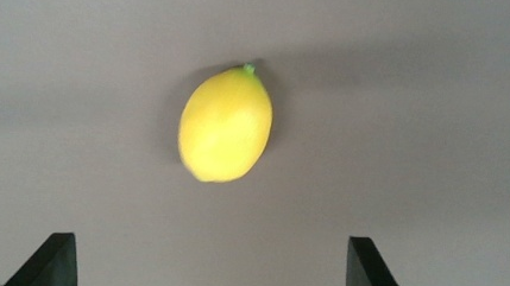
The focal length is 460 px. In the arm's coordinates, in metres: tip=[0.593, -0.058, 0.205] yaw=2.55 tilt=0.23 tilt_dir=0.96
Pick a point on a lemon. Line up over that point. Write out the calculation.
Lemon: at (226, 121)
Where the gripper would land: (226, 109)
Gap right in the picture ≈ 0.000 m
Gap up in the picture ≈ -0.007 m
Picture right, in the arm's axes = (cos(yaw), sin(yaw)) = (cos(2.55), sin(2.55)) = (-0.830, 0.558)
Picture up, in the arm's axes = (-sin(yaw), cos(yaw)) = (-0.558, -0.830)
Move = gap right × picture right + gap up × picture up = 0.000 × (-0.830, 0.558) + (-0.007) × (-0.558, -0.830) = (0.004, 0.006) m
New position = tip + move = (0.593, -0.058) + (0.004, 0.006) = (0.597, -0.052) m
Length of the move = √(0.004² + 0.006²) = 0.007 m
Lined up before moving (within 0.02 m)? 0.007 < 0.02, so yes
